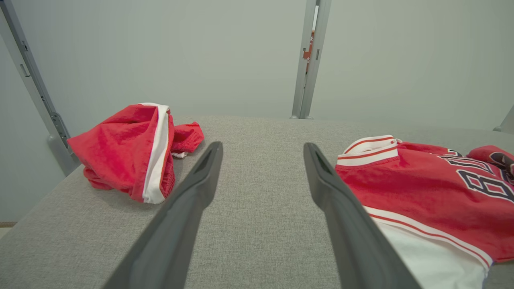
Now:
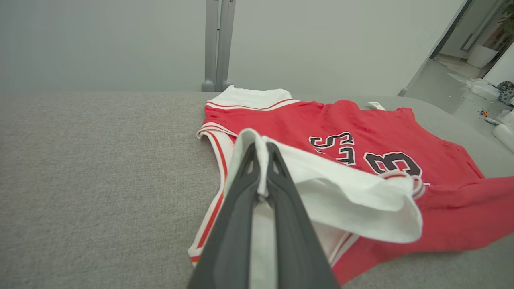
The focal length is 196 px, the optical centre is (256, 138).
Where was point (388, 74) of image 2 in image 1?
[474, 112]
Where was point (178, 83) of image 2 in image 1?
[272, 118]
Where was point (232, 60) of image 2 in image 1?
[314, 101]
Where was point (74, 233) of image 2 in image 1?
[252, 170]
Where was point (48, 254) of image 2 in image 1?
[243, 176]
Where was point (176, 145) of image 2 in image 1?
[291, 143]
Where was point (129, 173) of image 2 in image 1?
[270, 152]
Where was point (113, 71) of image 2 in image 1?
[231, 109]
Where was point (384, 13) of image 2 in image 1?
[458, 56]
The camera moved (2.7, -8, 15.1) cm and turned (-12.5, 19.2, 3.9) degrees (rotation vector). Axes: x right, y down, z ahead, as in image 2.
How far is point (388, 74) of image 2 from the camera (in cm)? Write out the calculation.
In image 1: (474, 112)
Lens distortion: too large to triangulate
Depth by eye ≈ 89.0 cm
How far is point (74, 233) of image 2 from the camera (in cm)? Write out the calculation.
In image 1: (252, 170)
Lens distortion: too large to triangulate
Depth by eye ≈ 13.5 cm
